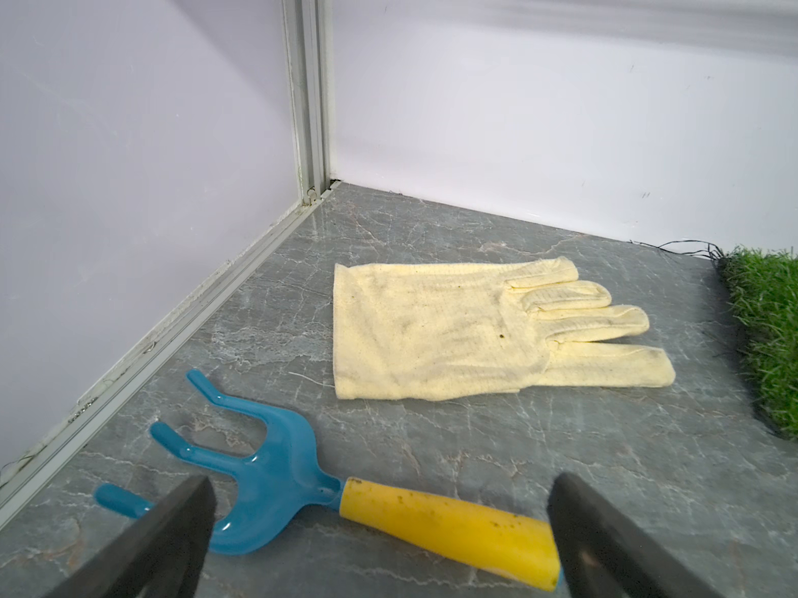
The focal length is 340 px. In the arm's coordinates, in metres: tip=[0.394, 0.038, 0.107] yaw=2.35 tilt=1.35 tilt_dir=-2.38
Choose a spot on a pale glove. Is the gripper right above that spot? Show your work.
Pale glove: at (463, 338)
Going straight down, the gripper lands at: (360, 591)
Error right in the image ≈ 0.074 m
Error up in the image ≈ 0.140 m
Image right, in the arm's axes = (cos(yaw), sin(yaw)) = (cos(2.35), sin(2.35)) = (-0.703, 0.711)
Image up, in the arm's axes = (-sin(yaw), cos(yaw)) = (-0.711, -0.703)
Move = error right × image right + error up × image up = 0.074 × (-0.703, 0.711) + 0.140 × (-0.711, -0.703) = (-0.152, -0.046) m
Goal = tip + move = (0.394, 0.038) + (-0.152, -0.046) = (0.242, -0.008) m
Distance to move = √((-0.152)² + (-0.046)²) = 0.159 m
Lined up (within 0.02 m)? 0.159 ≥ 0.02, so no
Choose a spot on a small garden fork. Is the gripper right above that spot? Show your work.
Small garden fork: at (273, 475)
Going straight down, the gripper lands at: (360, 591)
Error right in the image ≈ -0.046 m
Error up in the image ≈ 0.043 m
Image right, in the arm's axes = (cos(yaw), sin(yaw)) = (cos(2.35), sin(2.35)) = (-0.703, 0.711)
Image up, in the arm's axes = (-sin(yaw), cos(yaw)) = (-0.711, -0.703)
Move = error right × image right + error up × image up = -0.046 × (-0.703, 0.711) + 0.043 × (-0.711, -0.703) = (0.002, -0.063) m
Goal = tip + move = (0.394, 0.038) + (0.002, -0.063) = (0.396, -0.025) m
Distance to move = √(0.002² + (-0.063)²) = 0.063 m
Lined up (within 0.02 m)? 0.063 ≥ 0.02, so no
